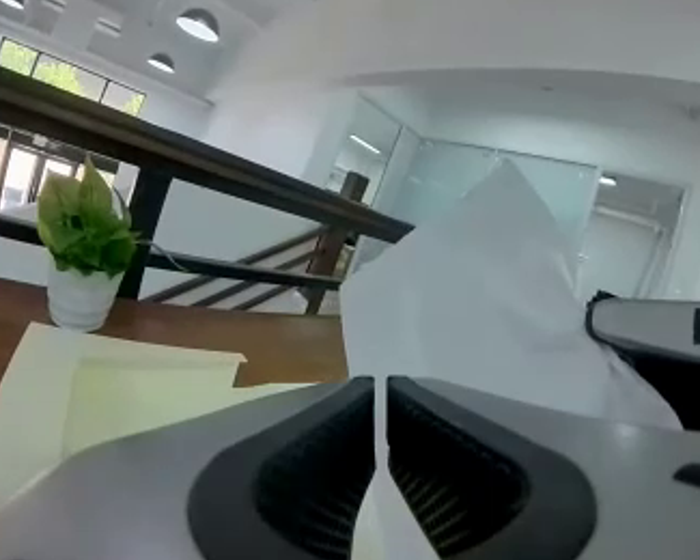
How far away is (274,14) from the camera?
365.8cm

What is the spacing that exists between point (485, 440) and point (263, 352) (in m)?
0.509

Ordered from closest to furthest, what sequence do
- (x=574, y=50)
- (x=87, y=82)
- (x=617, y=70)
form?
(x=617, y=70)
(x=574, y=50)
(x=87, y=82)

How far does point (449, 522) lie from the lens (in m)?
0.082

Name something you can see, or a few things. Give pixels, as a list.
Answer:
- paper [479,294]

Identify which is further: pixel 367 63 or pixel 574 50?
pixel 367 63

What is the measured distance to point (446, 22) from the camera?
1901 millimetres

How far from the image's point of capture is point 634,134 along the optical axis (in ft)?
7.666

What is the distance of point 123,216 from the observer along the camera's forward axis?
1.270 ft

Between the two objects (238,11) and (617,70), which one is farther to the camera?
(238,11)

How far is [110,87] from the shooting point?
167.08 inches

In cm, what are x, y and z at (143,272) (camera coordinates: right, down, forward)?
(-38.4, -0.4, 56.1)

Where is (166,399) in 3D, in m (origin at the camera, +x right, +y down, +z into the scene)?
(-0.205, 0.139, 0.344)

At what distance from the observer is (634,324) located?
13.7 cm

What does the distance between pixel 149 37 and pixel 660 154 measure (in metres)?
7.265

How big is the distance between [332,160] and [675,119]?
12.013 feet

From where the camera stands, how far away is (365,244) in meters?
3.927

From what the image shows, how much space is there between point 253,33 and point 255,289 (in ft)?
14.028
